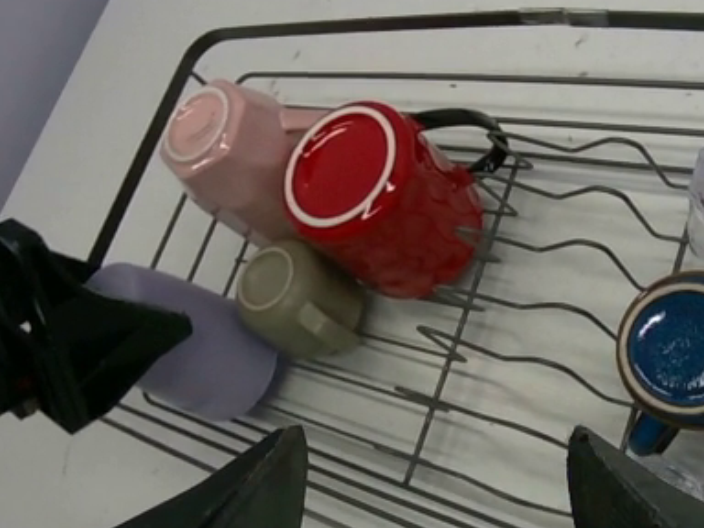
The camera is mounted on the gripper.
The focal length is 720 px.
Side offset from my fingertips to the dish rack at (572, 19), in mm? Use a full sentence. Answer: The lateral offset of the dish rack at (572, 19) from the gripper fingertips is 87 mm right.
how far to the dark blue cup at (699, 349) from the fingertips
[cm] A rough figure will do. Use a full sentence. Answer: The straight-line distance between the gripper tips and the dark blue cup at (699, 349) is 15 cm.
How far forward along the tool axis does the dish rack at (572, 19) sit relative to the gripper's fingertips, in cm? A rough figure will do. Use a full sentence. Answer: The fingertips would draw level with the dish rack at (572, 19) after a forward move of 37 cm.
